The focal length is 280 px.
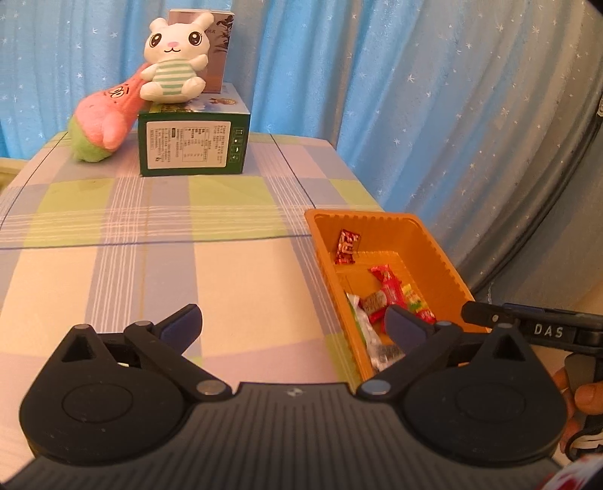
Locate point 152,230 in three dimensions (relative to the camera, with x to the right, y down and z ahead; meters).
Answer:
(-0.215, -0.012, 0.390)

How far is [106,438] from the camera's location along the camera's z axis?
36 mm

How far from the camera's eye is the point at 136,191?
44.3cm

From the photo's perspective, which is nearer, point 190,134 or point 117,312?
point 117,312

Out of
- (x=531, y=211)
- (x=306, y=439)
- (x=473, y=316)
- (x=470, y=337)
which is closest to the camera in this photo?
(x=306, y=439)

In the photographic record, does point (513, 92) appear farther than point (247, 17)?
Yes

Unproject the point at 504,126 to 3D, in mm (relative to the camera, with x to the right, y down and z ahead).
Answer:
(770, -411, 757)

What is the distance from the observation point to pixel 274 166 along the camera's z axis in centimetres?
60.9

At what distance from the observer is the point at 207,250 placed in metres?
0.391

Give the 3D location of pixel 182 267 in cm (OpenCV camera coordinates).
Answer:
(-15.0, 3.8, 35.9)

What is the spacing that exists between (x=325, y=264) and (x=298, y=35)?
696 mm

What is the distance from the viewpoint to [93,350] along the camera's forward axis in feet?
0.215

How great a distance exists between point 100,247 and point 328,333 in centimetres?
34.2

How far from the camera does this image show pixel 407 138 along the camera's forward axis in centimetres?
80.8

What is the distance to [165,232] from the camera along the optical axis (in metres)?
0.394

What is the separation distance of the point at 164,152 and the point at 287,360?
0.408m

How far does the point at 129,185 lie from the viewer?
452 mm

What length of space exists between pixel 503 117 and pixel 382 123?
485 millimetres

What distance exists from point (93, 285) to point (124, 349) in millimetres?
297

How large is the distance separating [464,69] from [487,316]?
2.791ft

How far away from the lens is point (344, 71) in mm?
645

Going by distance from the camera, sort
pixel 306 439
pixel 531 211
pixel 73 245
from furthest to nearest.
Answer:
pixel 531 211, pixel 73 245, pixel 306 439

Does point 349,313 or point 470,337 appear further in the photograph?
point 349,313
